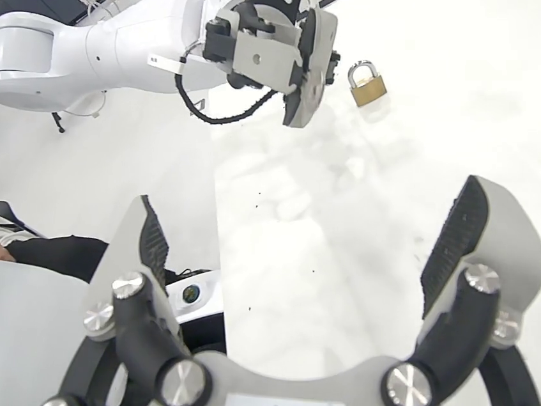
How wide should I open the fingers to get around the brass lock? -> Roughly 4.1 cm.
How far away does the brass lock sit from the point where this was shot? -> Roughly 40.4 cm.
